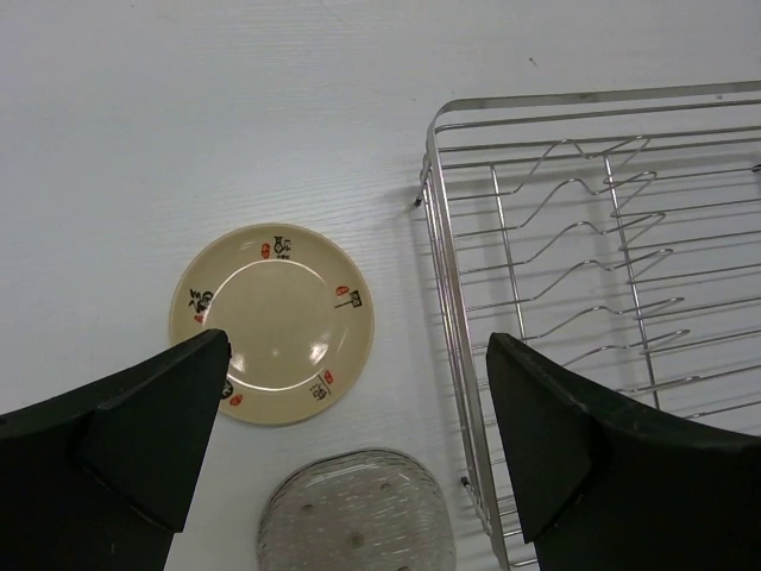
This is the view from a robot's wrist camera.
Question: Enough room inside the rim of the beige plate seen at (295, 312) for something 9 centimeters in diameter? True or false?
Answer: true

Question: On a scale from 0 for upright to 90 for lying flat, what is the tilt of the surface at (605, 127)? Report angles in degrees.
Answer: 87 deg

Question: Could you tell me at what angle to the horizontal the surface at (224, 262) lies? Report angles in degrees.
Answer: 28 deg

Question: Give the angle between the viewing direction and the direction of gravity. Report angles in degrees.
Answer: 13 deg

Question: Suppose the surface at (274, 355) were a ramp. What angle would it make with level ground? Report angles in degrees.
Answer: 2 deg

